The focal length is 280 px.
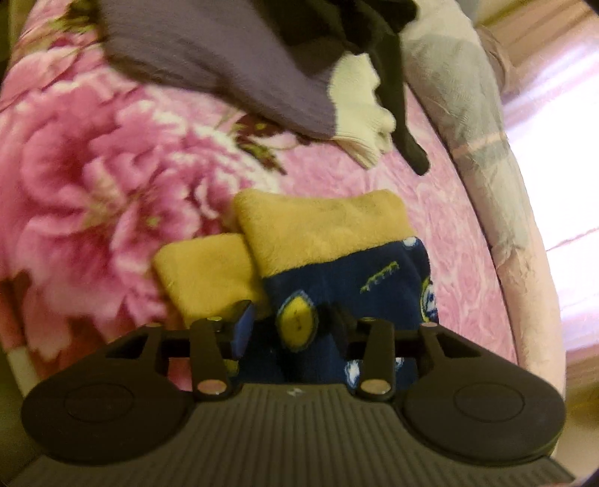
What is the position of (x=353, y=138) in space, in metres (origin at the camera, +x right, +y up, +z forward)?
(0.066, 0.126, 0.297)

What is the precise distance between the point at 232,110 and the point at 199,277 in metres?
0.154

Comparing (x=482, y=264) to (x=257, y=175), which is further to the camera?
(x=482, y=264)

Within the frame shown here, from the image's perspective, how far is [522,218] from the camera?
519 millimetres

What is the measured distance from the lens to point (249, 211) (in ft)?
0.536

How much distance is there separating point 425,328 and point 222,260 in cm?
11.0

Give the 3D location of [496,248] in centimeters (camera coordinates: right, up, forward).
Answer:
(44.4, 0.2, 50.6)

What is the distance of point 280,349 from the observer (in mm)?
149

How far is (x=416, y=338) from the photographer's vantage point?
0.088m

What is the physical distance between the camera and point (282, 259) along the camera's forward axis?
158 mm

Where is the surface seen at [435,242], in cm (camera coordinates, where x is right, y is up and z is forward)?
(20.9, 1.0, 38.2)

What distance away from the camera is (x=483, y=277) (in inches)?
19.00

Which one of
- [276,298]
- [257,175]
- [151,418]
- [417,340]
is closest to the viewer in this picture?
[151,418]

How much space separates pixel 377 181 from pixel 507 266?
42.4 centimetres

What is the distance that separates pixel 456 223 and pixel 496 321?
0.239 m

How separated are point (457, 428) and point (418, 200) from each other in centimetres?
39.0

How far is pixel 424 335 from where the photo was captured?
0.085 m

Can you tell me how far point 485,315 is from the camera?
0.441 meters

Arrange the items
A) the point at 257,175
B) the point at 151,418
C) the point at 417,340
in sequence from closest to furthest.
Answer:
the point at 151,418 < the point at 417,340 < the point at 257,175

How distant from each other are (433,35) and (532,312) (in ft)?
2.224

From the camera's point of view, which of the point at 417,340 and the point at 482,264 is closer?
the point at 417,340

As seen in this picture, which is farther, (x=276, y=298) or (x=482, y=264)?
(x=482, y=264)

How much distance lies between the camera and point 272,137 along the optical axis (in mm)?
240
